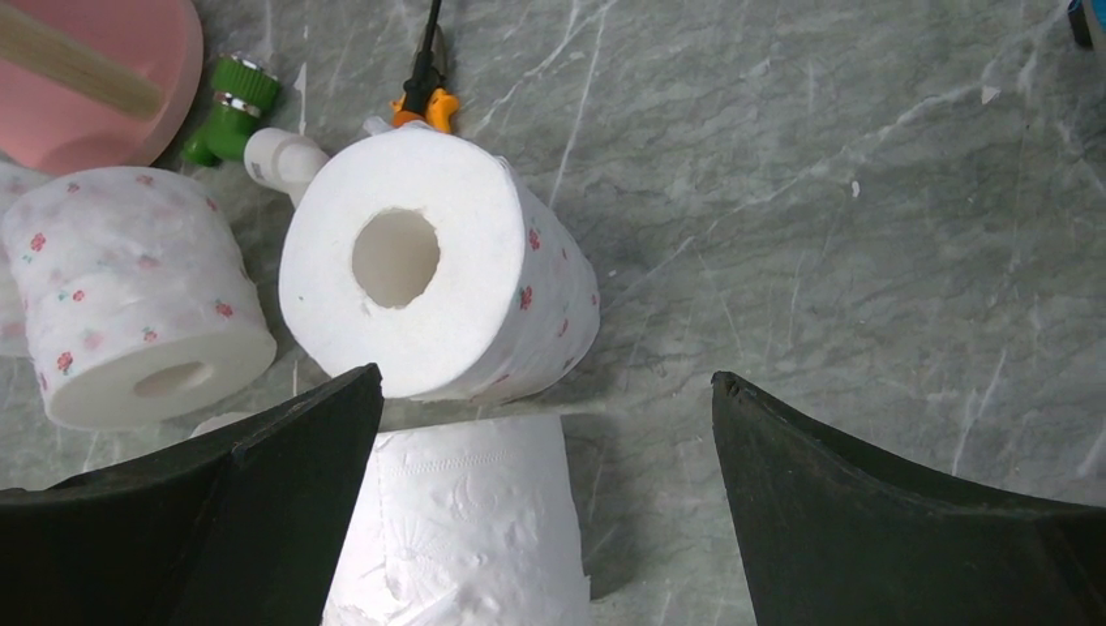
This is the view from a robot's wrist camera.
With the plain roll seen at x=458, y=557 as the reference, is the rose-dotted paper towel roll seen at x=151, y=342 down or up on screen?
1. up
2. down
-> 1
Tell me whether the rose-dotted paper towel roll seen at x=151, y=342 is left or right of the plain roll seen at x=458, y=557 in the image.
1. right
2. left
-> 2
